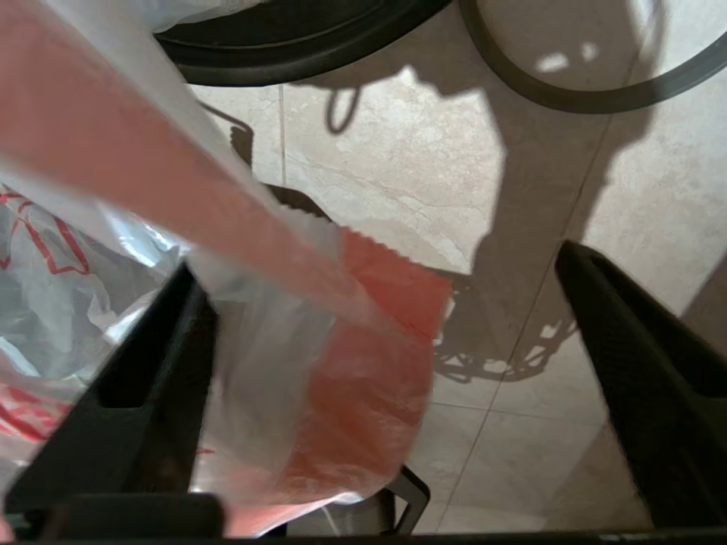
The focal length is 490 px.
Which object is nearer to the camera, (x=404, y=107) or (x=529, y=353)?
(x=404, y=107)

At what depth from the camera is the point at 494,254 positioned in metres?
0.546

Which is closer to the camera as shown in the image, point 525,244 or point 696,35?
point 696,35

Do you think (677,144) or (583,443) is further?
(583,443)

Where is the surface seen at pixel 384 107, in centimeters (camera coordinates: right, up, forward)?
(1.9, 15.2, 45.3)

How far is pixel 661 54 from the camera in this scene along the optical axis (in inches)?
15.65

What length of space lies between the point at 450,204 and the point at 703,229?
10.17 inches

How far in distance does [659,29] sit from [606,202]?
161 mm

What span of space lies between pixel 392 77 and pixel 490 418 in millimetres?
526

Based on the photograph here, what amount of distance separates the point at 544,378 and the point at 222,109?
0.526m

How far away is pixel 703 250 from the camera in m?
0.512

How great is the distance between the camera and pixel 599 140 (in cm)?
45.0

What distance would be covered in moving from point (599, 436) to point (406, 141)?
0.559 m

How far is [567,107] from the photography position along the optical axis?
0.432m

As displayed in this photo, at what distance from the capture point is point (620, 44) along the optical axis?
396mm

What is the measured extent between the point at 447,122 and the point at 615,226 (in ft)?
0.691

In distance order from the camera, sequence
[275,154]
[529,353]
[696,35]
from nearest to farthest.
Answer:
1. [696,35]
2. [275,154]
3. [529,353]

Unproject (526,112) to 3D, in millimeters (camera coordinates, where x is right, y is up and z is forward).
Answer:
(147, 145, 441)

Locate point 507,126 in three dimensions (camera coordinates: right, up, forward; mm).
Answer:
(132, 135, 451)

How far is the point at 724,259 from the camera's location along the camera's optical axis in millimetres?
515

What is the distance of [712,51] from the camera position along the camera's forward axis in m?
0.391

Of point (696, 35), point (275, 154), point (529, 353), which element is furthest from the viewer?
point (529, 353)

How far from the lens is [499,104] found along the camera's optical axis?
43.9cm
